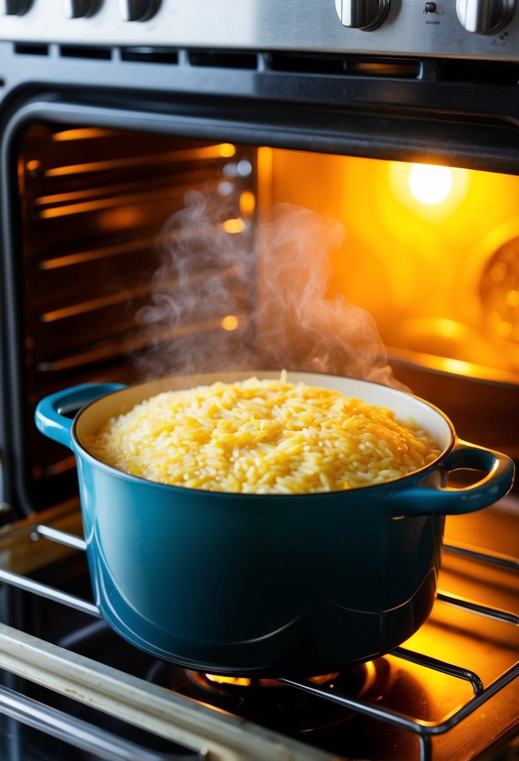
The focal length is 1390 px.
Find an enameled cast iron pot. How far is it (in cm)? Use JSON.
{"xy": [268, 546], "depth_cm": 87.1}
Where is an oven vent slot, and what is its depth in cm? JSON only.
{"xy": [344, 64], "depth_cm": 95.5}
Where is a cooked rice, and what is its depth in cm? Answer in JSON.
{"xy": [263, 440], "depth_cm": 93.5}
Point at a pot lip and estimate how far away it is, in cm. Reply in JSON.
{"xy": [262, 496], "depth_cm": 85.7}
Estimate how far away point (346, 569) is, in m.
0.885
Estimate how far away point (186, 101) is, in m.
1.053
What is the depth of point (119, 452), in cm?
96.5
